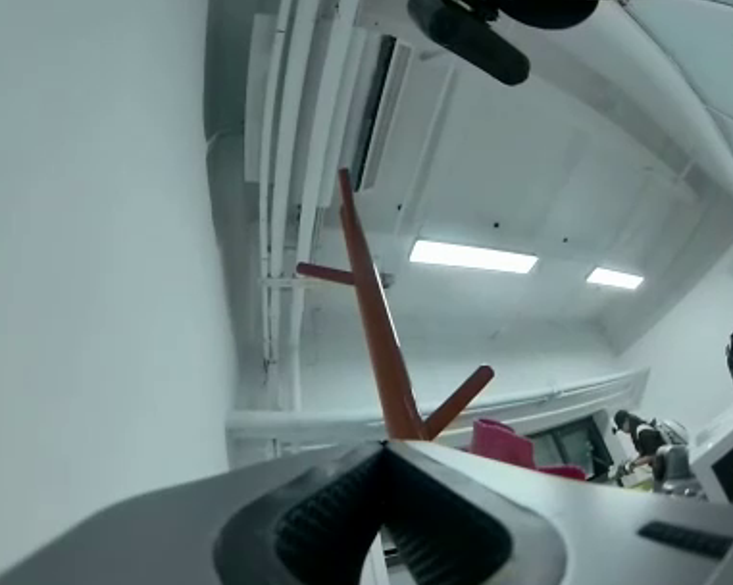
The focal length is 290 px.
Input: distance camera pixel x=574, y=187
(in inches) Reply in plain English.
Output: Relative to the camera, pixel x=574, y=187 sits at a depth of 91.3 inches.
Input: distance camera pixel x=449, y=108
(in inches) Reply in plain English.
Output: Relative to the camera, pixel x=449, y=108 sits at a depth of 70.5 inches.
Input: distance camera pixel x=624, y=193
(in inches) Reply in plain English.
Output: Relative to the camera, pixel x=624, y=193 sits at a depth of 94.0 inches.
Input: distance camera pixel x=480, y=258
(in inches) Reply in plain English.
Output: Relative to the camera, pixel x=480, y=258 sits at a depth of 79.2 inches.
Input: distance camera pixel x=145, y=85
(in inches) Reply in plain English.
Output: Relative to the camera, pixel x=145, y=85 sits at a depth of 21.8 inches.
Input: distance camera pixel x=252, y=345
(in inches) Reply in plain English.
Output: Relative to the camera, pixel x=252, y=345 sits at a depth of 97.3 inches.
